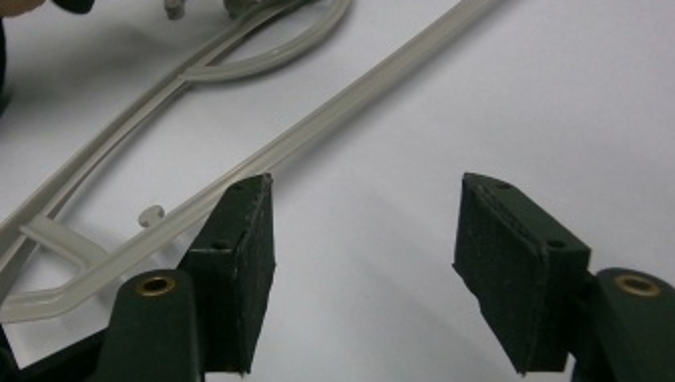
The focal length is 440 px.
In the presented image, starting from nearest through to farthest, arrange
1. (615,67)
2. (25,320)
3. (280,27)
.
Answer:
(25,320), (615,67), (280,27)

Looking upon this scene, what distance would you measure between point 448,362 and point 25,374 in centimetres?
11.1

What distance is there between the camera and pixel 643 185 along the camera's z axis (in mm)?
160

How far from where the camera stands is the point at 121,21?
28.5cm

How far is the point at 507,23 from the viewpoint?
22.3 cm

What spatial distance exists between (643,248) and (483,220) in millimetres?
93

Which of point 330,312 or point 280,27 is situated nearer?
point 330,312

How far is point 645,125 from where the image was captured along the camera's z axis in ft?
0.572

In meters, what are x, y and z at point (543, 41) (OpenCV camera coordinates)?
(0.100, -0.073, 0.211)

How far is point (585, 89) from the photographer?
18.9cm

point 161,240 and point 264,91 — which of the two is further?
point 264,91

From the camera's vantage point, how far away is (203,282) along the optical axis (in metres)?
0.072

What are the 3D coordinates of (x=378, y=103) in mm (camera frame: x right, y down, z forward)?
(19, -41, 204)

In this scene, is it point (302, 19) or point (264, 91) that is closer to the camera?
point (264, 91)

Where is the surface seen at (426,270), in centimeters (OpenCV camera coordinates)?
(3.1, 2.8, 15.3)

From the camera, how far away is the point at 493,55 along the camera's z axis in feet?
0.692

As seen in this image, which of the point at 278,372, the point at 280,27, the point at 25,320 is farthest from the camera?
the point at 280,27

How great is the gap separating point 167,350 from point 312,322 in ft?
0.320

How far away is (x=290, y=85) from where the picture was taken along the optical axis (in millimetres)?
221

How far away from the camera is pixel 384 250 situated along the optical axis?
0.160 m

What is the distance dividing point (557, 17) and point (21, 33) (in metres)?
0.345

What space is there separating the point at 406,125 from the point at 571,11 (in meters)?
0.111

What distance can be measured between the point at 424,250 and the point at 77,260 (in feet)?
0.454
